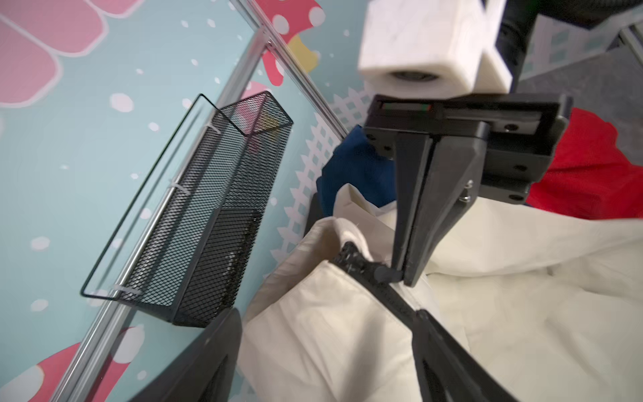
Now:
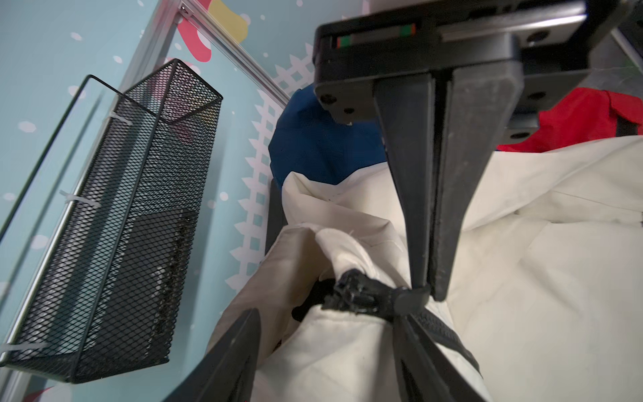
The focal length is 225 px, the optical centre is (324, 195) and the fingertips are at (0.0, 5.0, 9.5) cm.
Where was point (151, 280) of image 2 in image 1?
[225, 261]
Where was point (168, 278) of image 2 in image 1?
[236, 262]
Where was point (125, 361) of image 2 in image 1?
[200, 320]
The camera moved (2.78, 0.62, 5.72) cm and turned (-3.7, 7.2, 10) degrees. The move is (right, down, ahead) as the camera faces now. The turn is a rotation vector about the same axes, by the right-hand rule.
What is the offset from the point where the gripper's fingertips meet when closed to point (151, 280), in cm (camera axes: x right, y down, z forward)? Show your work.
Same point in image 1: (225, 261)
Lens distortion: small
Without the rotation = (225, 261) rotated by (3.7, -7.2, -10) degrees = (204, 268)
Disparity in x = 204 − 151 = 53 px
Pixels from centre = 204 − 324 = -120 px
Depth = (focal length × move right − pixels from centre × move ahead) / disparity = (225 × 2.78 − (-120) × 5.72) / 53 = (625.5 − (-686.4)) / 53 = 1311.9 / 53 = 24.8 cm
Right of the camera ≈ -19.1 cm
Down from the camera ≈ 8.8 cm
From the fingertips = (right, down, depth) − fingertips = (-19.1, 8.8, 24.8) − (0.0, 5.0, 9.5) = (-19.1, 3.8, 15.3) cm
Between the fingers? no
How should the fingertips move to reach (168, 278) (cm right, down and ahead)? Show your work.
Same point in image 1: (236, 262)
Lens distortion: small
Without the rotation = (236, 262) rotated by (3.7, -7.2, -10) degrees = (216, 267)
Disparity in x = 216 − 168 = 48 px
Pixels from centre = 216 − 324 = -108 px
Depth = (focal length × move right − pixels from centre × move ahead) / disparity = (225 × 2.78 − (-108) × 5.72) / 48 = (625.5 − (-617.76)) / 48 = 1243.26 / 48 = 25.9 cm
Right of the camera ≈ -18.0 cm
Down from the camera ≈ 8.9 cm
From the fingertips = (right, down, depth) − fingertips = (-18.0, 8.9, 25.9) − (0.0, 5.0, 9.5) = (-18.0, 3.9, 16.4) cm
Between the fingers? no
